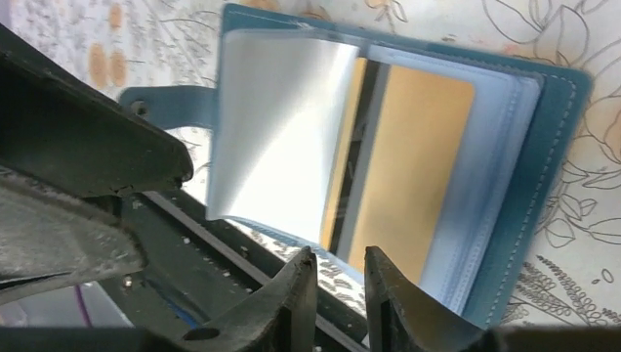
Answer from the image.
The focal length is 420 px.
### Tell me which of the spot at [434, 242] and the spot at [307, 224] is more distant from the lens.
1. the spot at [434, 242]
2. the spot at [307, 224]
2. the spot at [307, 224]

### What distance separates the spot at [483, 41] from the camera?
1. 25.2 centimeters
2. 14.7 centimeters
2. 14.7 centimeters

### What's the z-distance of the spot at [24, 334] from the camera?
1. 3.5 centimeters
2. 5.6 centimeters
1. 3.5 centimeters

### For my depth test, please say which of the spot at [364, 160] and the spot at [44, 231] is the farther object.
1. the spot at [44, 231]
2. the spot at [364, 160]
2. the spot at [364, 160]

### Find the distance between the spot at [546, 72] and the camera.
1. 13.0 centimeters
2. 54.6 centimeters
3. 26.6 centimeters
1. 13.0 centimeters

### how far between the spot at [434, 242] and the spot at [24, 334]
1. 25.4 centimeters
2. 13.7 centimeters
2. 13.7 centimeters

